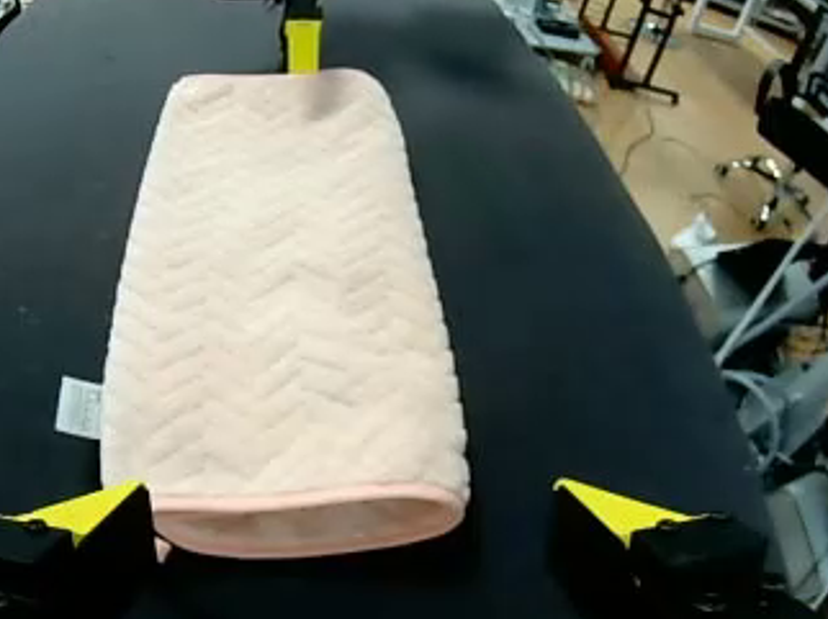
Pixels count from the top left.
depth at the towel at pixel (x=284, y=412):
24 centimetres.
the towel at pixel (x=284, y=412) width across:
17 centimetres.
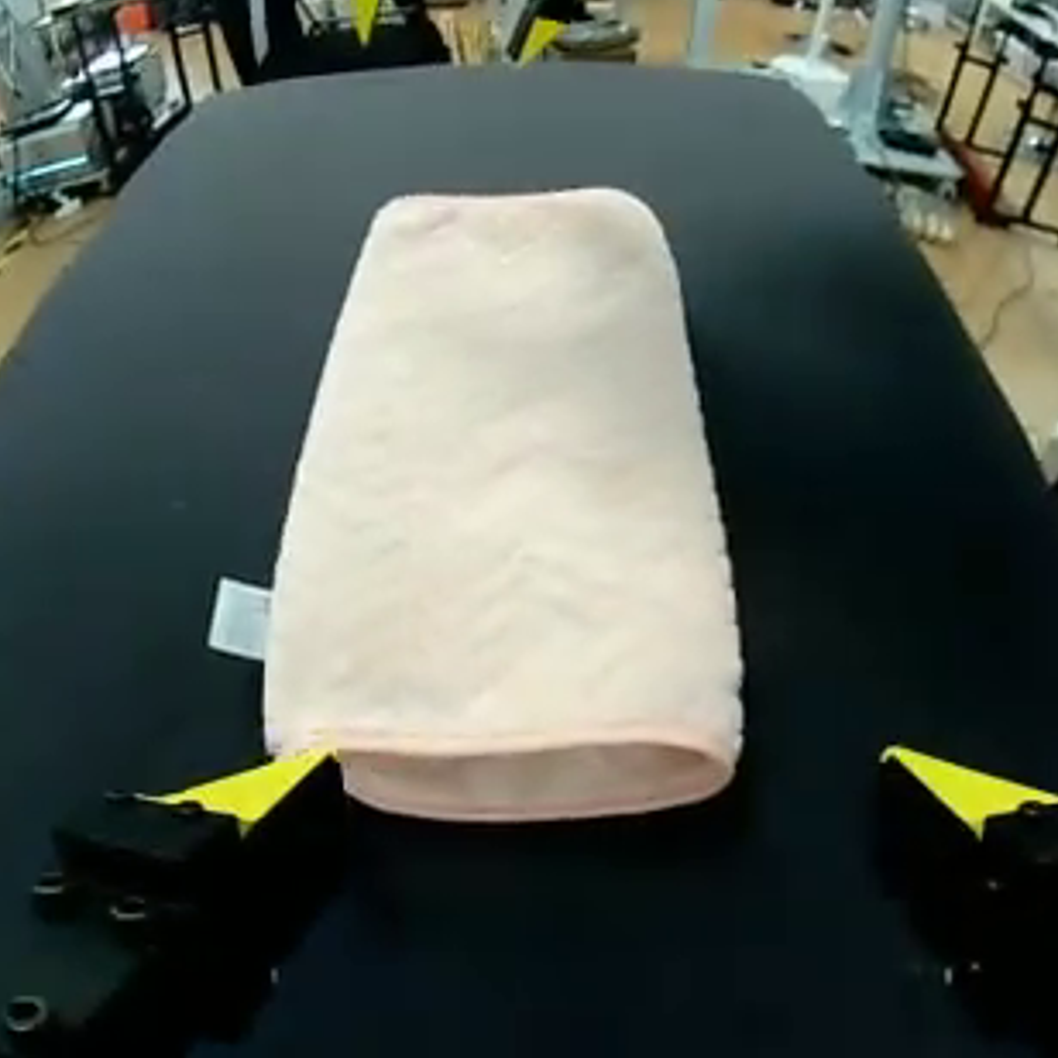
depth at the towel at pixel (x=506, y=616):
25 centimetres.
